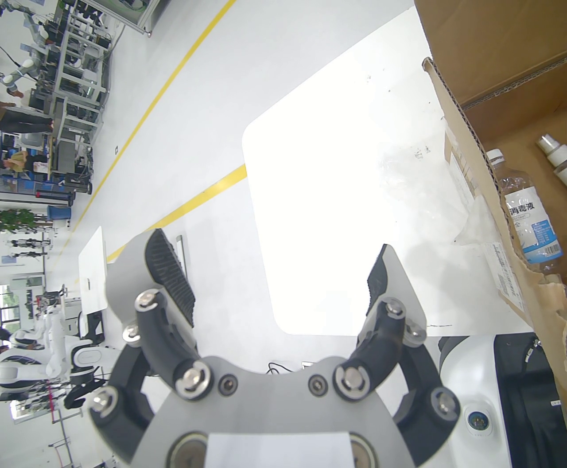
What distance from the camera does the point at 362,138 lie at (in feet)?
1.385

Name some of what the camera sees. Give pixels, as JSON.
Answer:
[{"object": "white-and-blue label", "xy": [528, 221]}]

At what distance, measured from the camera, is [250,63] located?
4.674 ft

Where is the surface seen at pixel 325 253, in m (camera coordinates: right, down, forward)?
(0.110, 0.038, 0.472)

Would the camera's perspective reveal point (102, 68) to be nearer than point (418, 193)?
No

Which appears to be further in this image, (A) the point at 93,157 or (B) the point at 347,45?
(A) the point at 93,157

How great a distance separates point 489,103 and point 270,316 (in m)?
1.312

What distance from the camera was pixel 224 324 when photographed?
1.561 meters

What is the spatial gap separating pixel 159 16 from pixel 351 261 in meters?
3.585

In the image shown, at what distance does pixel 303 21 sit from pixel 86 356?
2.642m

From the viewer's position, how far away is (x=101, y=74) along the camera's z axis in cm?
332.7

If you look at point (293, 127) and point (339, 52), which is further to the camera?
point (339, 52)

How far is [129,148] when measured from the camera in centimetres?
265.5

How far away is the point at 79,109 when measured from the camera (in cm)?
347.5

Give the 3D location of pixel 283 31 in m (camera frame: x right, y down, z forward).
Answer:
(0.049, -1.282, 1.260)

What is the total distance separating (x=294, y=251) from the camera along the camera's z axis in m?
0.519

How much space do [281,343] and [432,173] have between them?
121.1 centimetres

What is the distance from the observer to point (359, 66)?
1.374 feet
